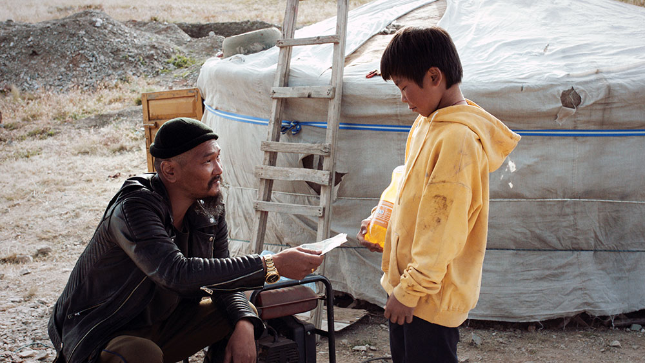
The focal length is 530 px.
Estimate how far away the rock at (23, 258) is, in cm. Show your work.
Opposite edges: (15, 259), (32, 259)
Real size ≈ 17.2 cm
Size in the image = 32 - 15 = 17 px
Depth = focal length × real size / size in the image = 530 × 17.2 / 17 = 536.2 cm
